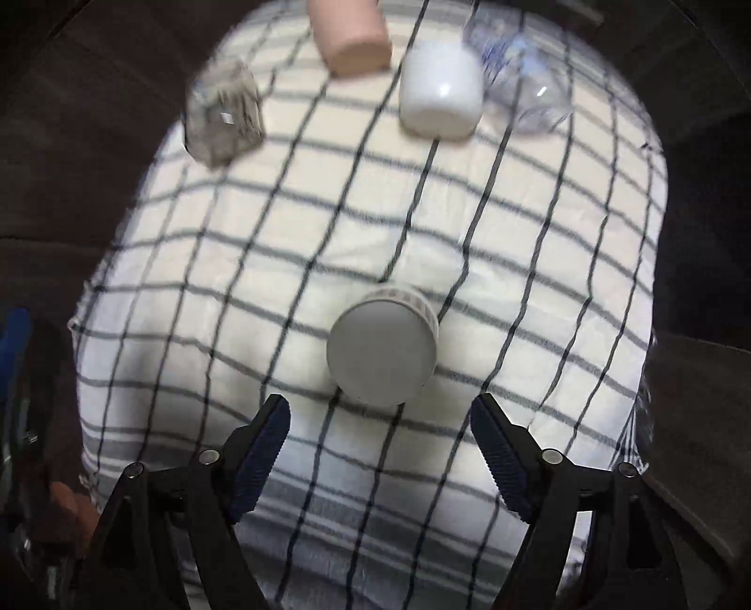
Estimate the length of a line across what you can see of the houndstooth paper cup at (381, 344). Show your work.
Physical size ≈ 5.1 cm
Endpoints: (327, 340), (437, 349)
Apparent size = sqrt((437 - 327)^2 + (349 - 340)^2) = 110 px
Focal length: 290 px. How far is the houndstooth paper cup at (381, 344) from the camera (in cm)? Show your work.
Depth = focal length * physical size / apparent size = 290 * 5.1 / 110 = 13.4 cm
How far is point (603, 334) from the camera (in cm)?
21.0
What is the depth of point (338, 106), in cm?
21.0
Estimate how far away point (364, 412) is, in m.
0.23
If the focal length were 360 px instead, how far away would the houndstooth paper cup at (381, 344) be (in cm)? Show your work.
Depth = focal length * physical size / apparent size = 360 * 5.1 / 110 = 16.7 cm
